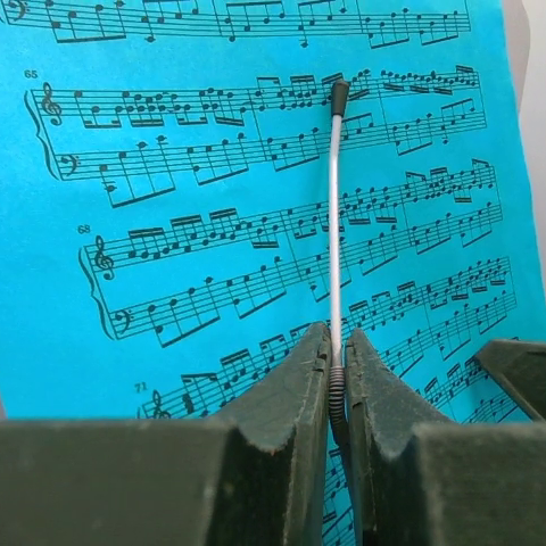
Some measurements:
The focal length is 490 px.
What's the approach-axis offset to the blue page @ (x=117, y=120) from the fingertips? A rough figure will do.
37 mm.
In which direction and by how much should the end effector translate sideways to align with the blue page? A rough figure will do.
60 mm left.
